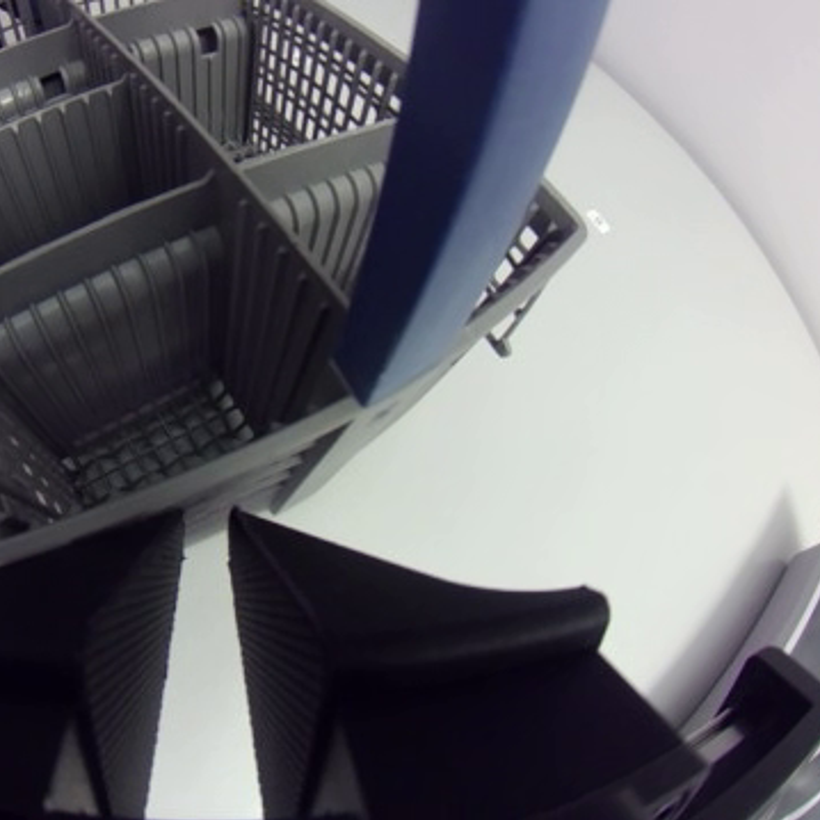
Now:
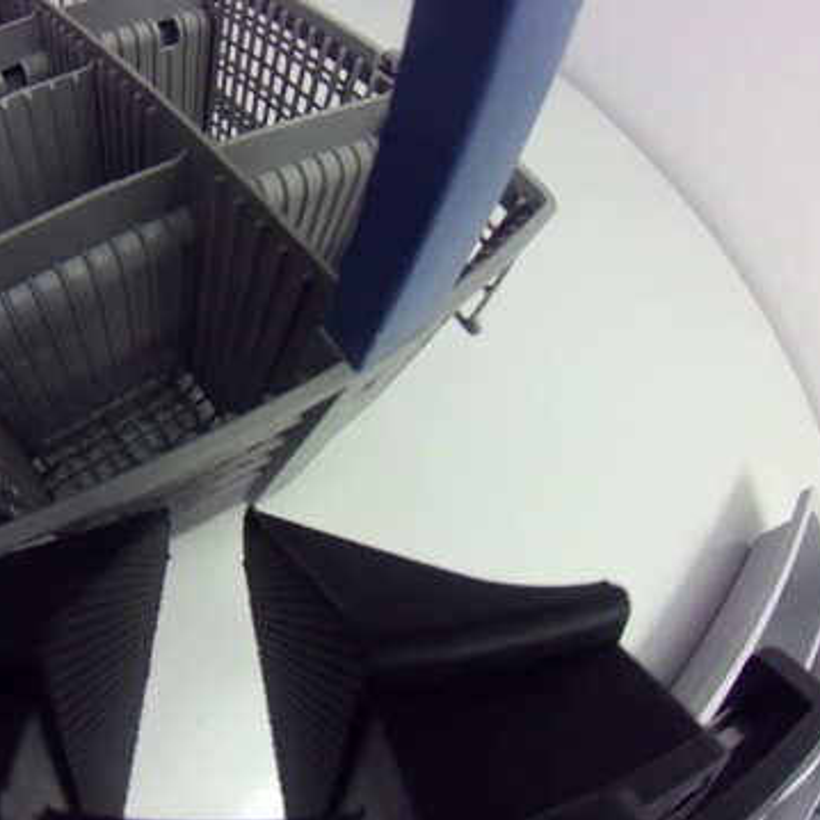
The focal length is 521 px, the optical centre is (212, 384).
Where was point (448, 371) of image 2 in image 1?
[481, 387]
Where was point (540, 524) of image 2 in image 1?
[571, 539]
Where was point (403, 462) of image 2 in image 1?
[442, 473]
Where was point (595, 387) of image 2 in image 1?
[630, 405]
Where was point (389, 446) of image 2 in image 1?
[430, 457]
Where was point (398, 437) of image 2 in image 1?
[439, 448]
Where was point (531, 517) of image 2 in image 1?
[563, 532]
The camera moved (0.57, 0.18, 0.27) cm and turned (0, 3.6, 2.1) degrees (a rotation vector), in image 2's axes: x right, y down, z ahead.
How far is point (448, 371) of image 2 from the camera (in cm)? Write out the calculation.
Same point in image 1: (481, 387)
Lens distortion: too large to triangulate
Depth: about 21.9 cm
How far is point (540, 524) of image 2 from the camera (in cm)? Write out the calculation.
Same point in image 1: (571, 539)
Lens distortion: too large to triangulate
Depth: about 19.2 cm
